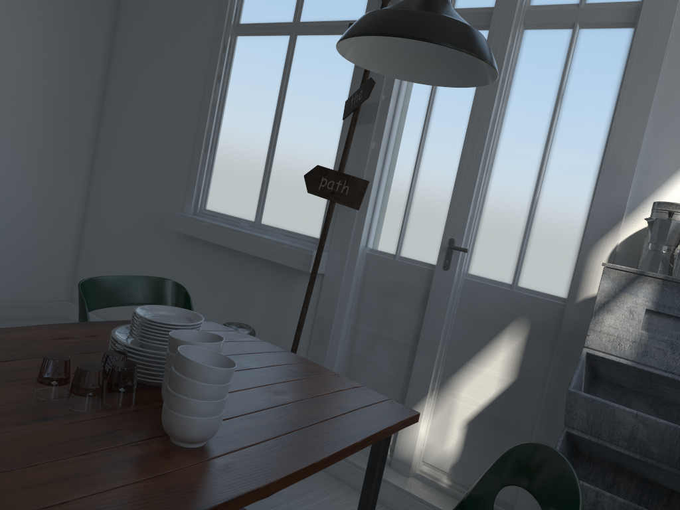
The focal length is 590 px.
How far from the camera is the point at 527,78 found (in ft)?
9.94

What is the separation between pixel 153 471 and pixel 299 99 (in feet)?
10.4

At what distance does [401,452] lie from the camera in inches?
130

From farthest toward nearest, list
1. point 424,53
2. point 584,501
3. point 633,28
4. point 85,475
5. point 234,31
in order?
point 234,31, point 633,28, point 424,53, point 584,501, point 85,475

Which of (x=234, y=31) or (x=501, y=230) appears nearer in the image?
(x=501, y=230)

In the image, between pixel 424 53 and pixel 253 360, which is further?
pixel 424 53

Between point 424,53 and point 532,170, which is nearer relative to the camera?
point 424,53

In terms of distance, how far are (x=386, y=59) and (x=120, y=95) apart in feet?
11.0

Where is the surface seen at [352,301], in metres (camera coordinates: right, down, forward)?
(0.08, 0.22, 3.61)

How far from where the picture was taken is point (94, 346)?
1895mm

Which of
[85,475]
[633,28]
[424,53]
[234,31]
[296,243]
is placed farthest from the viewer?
[234,31]

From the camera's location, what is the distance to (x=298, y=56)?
399 centimetres

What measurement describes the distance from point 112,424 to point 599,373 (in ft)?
5.75

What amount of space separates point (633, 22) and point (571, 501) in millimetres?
2296

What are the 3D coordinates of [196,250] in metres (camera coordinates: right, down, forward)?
(-1.09, -0.11, 4.45)

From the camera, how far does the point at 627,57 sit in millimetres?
2700

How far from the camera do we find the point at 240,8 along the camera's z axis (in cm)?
435

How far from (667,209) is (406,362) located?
5.19ft

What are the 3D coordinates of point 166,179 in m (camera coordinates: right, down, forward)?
(-1.39, -0.69, 4.70)

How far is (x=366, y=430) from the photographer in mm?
1668

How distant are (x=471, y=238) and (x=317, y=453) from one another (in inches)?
76.9

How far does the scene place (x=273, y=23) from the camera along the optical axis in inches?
163

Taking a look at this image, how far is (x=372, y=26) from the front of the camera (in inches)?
82.3
